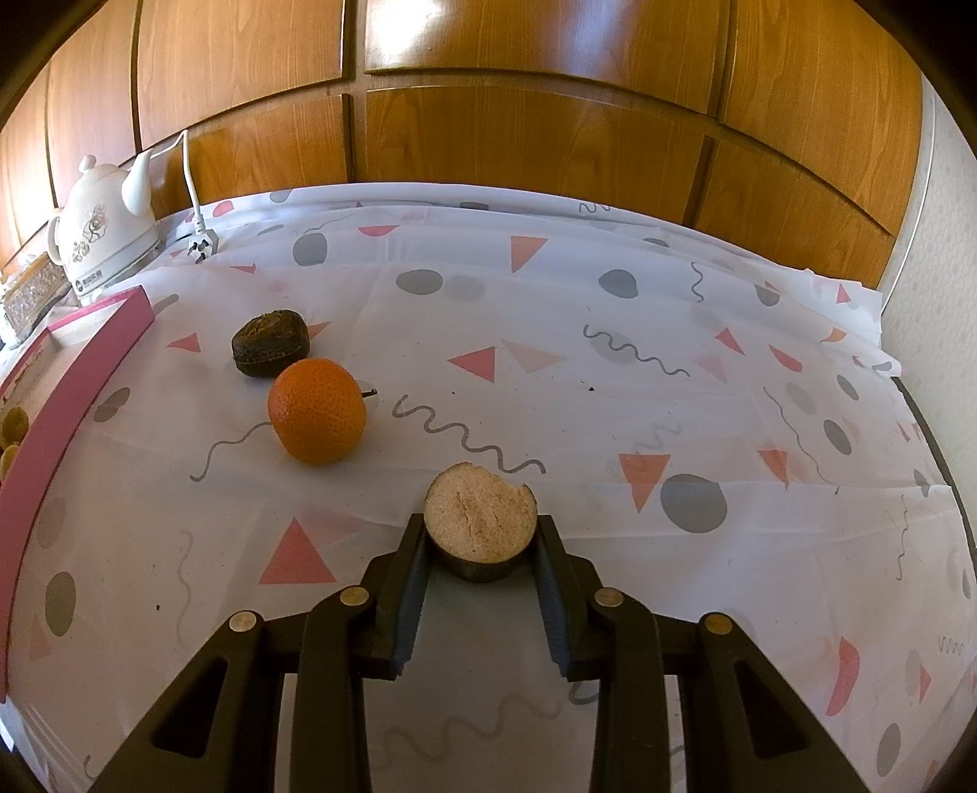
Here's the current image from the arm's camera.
Prompt: Along the viewing direction, how far away is the cut brown fruit seen at (480, 519)?
A) 0.289 m
B) 0.105 m
C) 0.064 m
D) 0.174 m
Response: B) 0.105 m

Prompt: Any idea how wide the cut brown fruit seen at (480, 519) is?
A) 0.032 m
B) 0.017 m
Response: A) 0.032 m

